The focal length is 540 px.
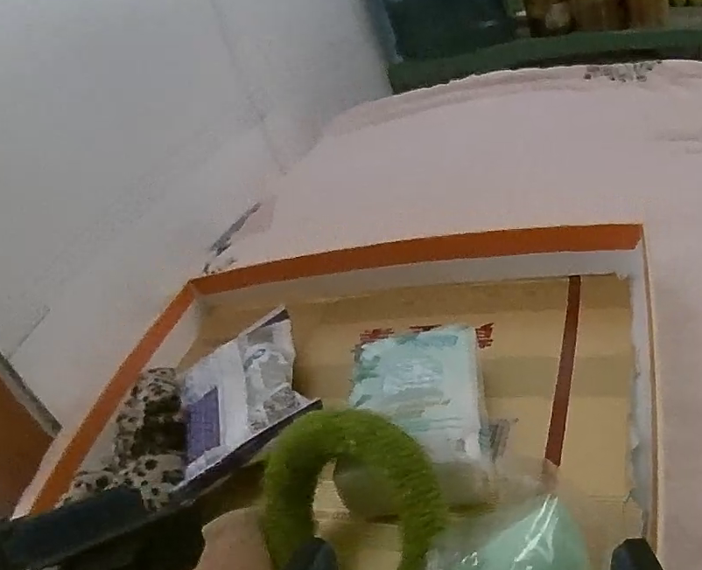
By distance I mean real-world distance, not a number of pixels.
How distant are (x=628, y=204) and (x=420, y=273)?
5.90 inches

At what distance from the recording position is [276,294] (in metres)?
0.349

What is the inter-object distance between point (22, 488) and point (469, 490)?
1.145 feet

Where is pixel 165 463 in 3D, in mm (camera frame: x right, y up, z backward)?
(-87, -75, -226)

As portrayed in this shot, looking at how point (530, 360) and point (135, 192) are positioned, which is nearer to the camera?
point (530, 360)

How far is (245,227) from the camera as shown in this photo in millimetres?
537

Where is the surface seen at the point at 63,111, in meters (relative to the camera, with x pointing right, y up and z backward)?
(-0.260, 0.165, -0.416)

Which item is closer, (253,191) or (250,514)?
(250,514)

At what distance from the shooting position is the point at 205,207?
57.6 cm

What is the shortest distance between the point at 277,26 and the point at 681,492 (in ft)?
2.560

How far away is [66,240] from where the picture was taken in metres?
0.415

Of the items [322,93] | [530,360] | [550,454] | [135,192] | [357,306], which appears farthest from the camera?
[322,93]

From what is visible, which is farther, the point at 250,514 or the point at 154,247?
the point at 154,247

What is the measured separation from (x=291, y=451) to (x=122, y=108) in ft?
1.438

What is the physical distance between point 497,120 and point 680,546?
1.543ft

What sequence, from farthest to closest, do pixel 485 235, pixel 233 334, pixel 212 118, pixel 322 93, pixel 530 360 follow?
pixel 322 93
pixel 212 118
pixel 233 334
pixel 485 235
pixel 530 360

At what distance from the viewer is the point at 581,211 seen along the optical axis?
33.0 cm

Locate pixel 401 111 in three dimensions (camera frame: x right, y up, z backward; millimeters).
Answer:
(54, 223, -665)

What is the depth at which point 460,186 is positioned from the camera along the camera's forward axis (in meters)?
0.421

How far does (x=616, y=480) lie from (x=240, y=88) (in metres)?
0.632

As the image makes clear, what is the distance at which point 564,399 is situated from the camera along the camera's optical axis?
0.653ft

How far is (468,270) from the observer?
287 millimetres

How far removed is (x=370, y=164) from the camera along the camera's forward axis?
54.7cm
